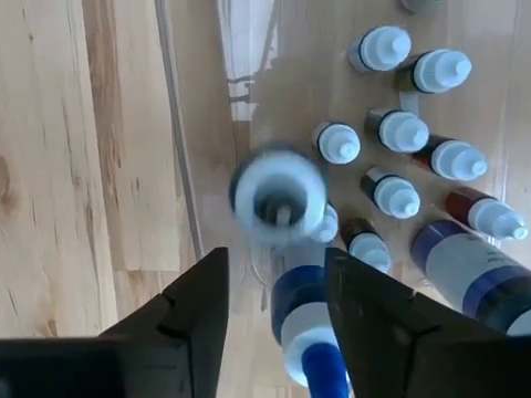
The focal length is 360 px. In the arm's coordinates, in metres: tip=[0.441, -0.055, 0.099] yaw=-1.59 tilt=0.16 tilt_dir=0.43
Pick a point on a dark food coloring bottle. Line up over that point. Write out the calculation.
Dark food coloring bottle: pixel (472, 206)
Where the gripper would land: (277, 194)
Gap right in the picture ≈ 0.097 m
Gap up in the picture ≈ 0.001 m
Picture right, in the arm's axes = (cos(yaw), sin(yaw)) = (cos(-1.59), sin(-1.59)) = (-0.019, -1.000)
Picture up, in the arm's axes = (-sin(yaw), cos(yaw)) = (1.000, -0.019)
Move = gap right × picture right + gap up × picture up = 0.097 × (-0.019, -1.000) + 0.001 × (1.000, -0.019) = (-0.001, -0.097) m
Target = tip + move = (0.441, -0.055) + (-0.001, -0.097) = (0.440, -0.152) m
Distance to move = √((-0.001)² + (-0.097)²) = 0.097 m
Lined up before moving (within 0.02 m)? 0.097 ≥ 0.02, so no
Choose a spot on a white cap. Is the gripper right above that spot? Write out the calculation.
White cap: pixel (443, 67)
Where the gripper would land: (277, 194)
Gap right in the picture ≈ 0.067 m
Gap up in the picture ≈ 0.063 m
Picture right, in the arm's axes = (cos(yaw), sin(yaw)) = (cos(-1.59), sin(-1.59)) = (-0.019, -1.000)
Picture up, in the arm's axes = (-sin(yaw), cos(yaw)) = (1.000, -0.019)
Move = gap right × picture right + gap up × picture up = 0.067 × (-0.019, -1.000) + 0.063 × (1.000, -0.019) = (0.062, -0.068) m
Target = tip + move = (0.441, -0.055) + (0.062, -0.068) = (0.503, -0.123) m
Distance to move = √(0.062² + (-0.068)²) = 0.092 m
Lined up (within 0.02 m)? 0.092 ≥ 0.02, so no
